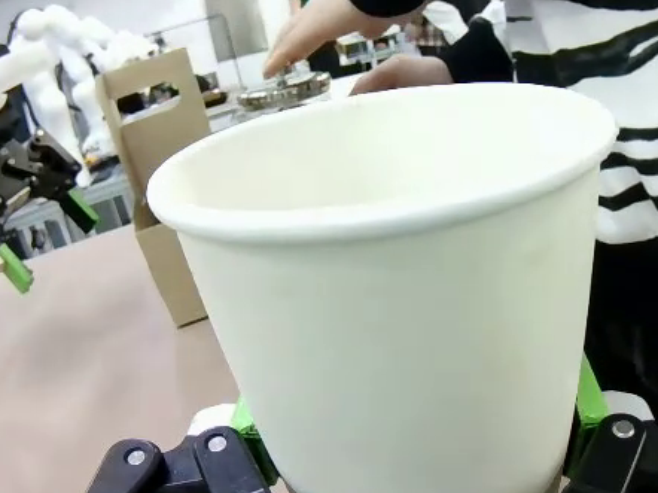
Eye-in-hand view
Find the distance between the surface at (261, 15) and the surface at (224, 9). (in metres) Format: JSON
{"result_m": 0.437}
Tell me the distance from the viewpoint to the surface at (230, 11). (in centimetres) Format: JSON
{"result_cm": 568.6}
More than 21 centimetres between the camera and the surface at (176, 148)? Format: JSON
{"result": true}
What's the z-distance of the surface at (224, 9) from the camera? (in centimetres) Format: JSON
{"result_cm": 566.5}
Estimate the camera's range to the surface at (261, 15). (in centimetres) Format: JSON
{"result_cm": 578.6}
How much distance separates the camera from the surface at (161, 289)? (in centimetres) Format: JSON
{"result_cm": 45.6}
